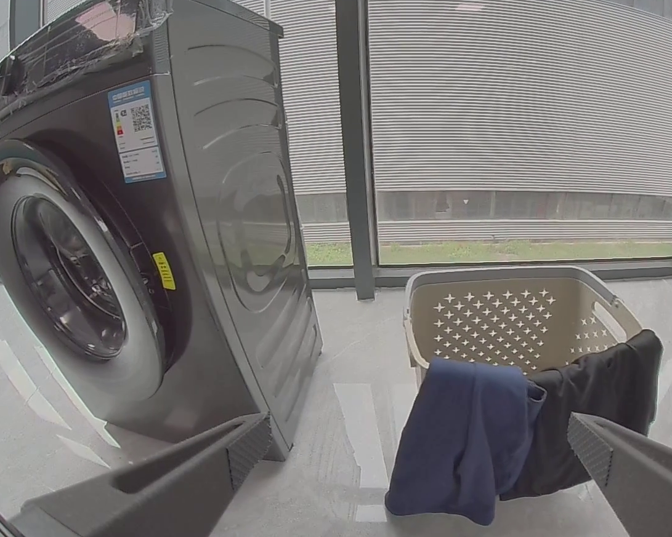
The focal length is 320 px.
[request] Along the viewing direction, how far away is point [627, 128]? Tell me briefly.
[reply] 78.0 centimeters or so.
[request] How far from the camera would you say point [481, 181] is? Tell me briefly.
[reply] Looks like 100.6 centimeters.
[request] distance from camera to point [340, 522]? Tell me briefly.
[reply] 50.3 centimeters, roughly.
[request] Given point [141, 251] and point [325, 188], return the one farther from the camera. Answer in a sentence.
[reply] Point [325, 188] is further.
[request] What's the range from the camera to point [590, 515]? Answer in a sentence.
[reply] Its depth is about 37.6 centimeters.
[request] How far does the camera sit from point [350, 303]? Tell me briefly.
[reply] 112.5 centimeters.
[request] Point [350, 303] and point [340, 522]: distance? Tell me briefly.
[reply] ~71.1 centimeters
